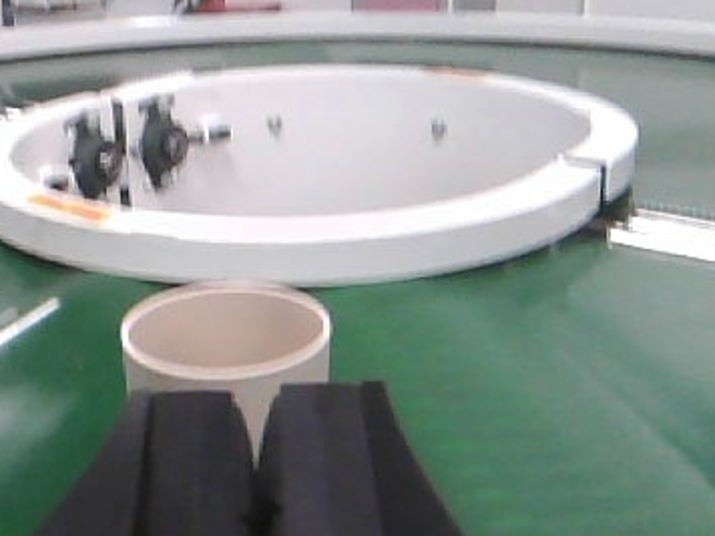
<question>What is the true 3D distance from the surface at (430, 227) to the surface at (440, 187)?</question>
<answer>49.2 cm</answer>
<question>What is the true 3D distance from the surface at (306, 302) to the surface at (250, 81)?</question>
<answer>80.2 cm</answer>
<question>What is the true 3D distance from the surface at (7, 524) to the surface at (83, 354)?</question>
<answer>15.4 cm</answer>
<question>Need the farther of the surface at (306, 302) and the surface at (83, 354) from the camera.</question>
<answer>the surface at (83, 354)</answer>
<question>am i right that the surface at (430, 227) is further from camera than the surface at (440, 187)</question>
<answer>no</answer>
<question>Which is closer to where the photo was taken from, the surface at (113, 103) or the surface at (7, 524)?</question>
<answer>the surface at (7, 524)</answer>
